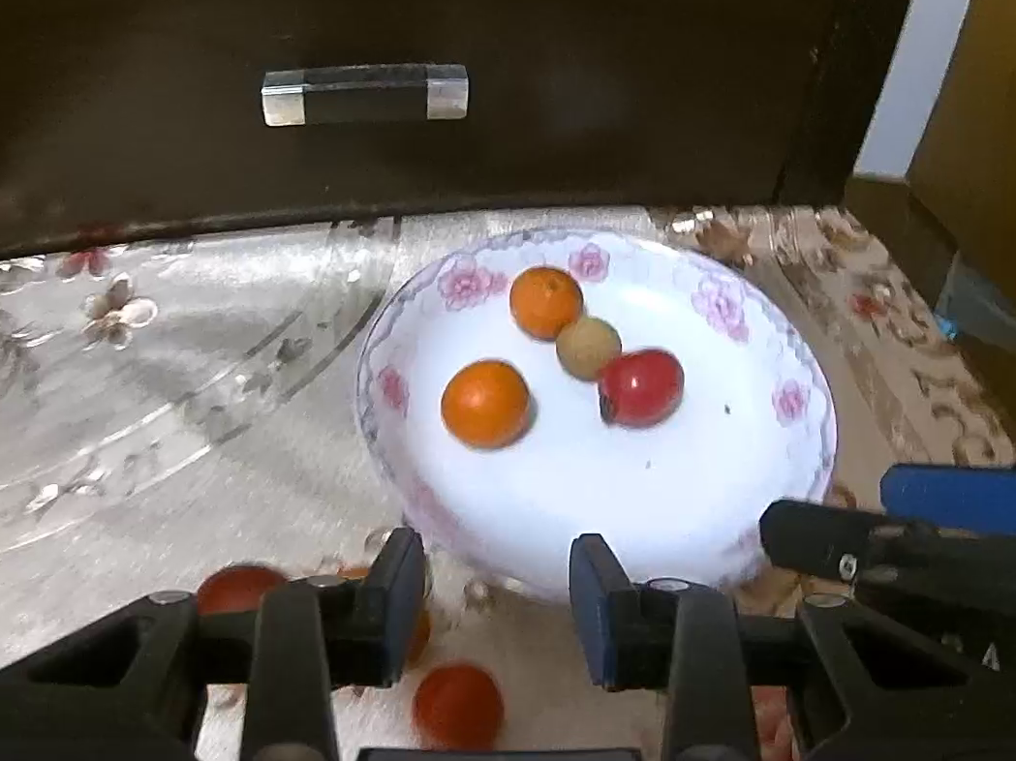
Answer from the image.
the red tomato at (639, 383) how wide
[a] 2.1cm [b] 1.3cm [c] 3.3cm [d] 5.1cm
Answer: c
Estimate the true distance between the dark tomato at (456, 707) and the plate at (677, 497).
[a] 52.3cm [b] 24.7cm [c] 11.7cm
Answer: c
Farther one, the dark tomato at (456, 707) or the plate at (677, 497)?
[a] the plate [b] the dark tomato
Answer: a
